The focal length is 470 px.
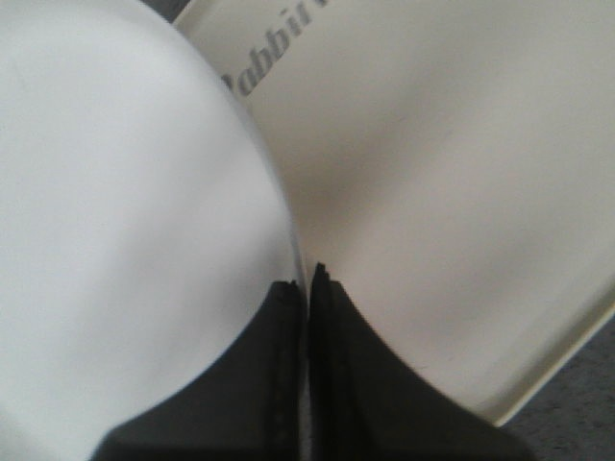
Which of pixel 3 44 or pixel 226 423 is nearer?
pixel 226 423

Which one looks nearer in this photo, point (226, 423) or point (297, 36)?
point (226, 423)

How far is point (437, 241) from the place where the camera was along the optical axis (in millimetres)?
230

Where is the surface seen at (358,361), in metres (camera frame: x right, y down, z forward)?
(0.009, 0.026, 0.081)

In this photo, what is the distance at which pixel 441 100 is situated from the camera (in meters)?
0.23

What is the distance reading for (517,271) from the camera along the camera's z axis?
0.726 ft

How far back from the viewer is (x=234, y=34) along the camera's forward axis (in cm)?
26.3

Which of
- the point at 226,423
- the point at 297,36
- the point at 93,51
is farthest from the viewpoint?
the point at 297,36

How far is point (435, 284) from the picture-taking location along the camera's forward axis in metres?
0.23

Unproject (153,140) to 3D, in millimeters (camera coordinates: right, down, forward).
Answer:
(-53, -23, 162)

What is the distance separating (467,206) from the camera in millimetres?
228

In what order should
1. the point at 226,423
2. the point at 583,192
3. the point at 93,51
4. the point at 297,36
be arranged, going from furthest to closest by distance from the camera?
the point at 297,36
the point at 583,192
the point at 93,51
the point at 226,423

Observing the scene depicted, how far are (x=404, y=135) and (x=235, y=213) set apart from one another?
0.379ft

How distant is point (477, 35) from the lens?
23.3 cm

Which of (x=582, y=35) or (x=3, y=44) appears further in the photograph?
(x=582, y=35)

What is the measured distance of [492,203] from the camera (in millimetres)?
225

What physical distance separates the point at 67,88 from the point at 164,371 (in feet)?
0.34

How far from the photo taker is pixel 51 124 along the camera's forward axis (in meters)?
0.17

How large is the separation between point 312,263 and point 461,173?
0.286 ft

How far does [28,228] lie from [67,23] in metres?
0.07

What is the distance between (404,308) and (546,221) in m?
0.08

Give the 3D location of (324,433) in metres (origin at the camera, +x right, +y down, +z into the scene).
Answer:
(0.003, 0.040, 0.085)

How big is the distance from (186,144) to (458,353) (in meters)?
0.16
